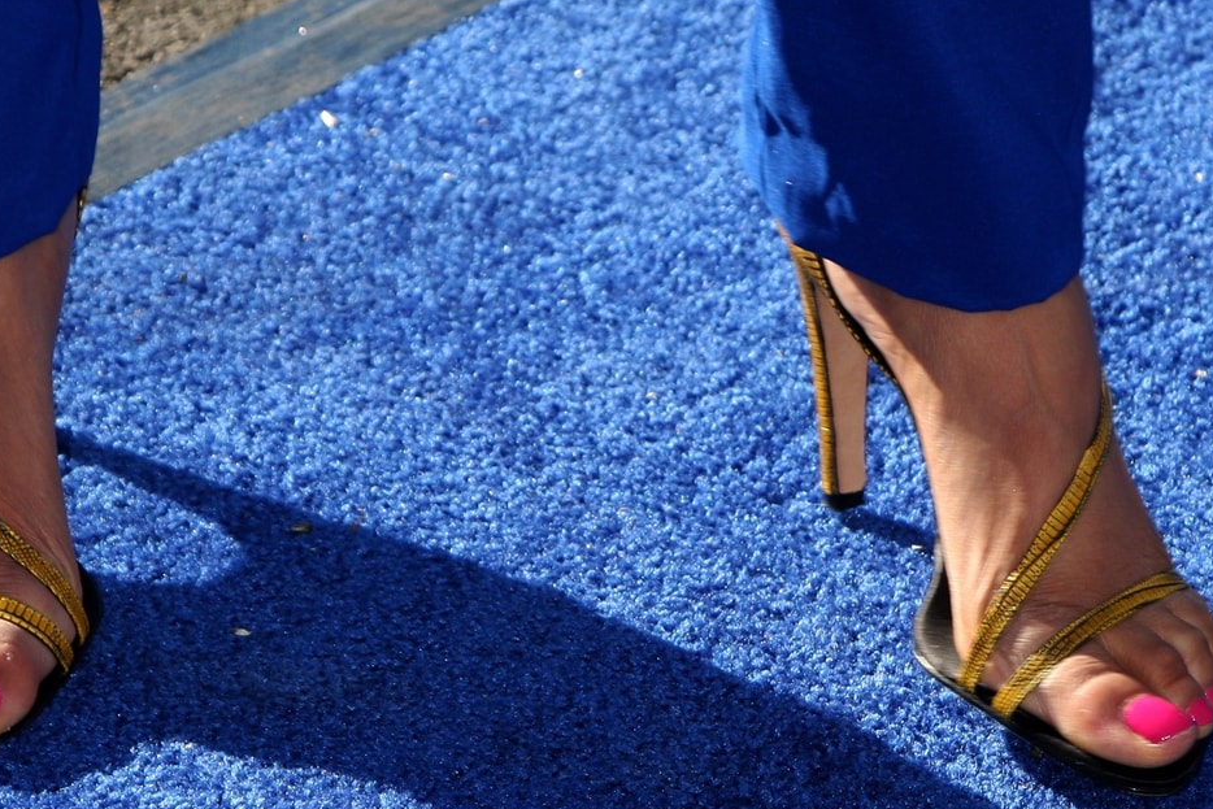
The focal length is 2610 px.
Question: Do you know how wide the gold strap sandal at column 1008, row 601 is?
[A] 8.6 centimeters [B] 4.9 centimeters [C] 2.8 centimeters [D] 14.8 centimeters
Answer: A

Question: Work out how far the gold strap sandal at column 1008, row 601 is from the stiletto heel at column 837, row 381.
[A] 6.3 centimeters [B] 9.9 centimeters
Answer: B

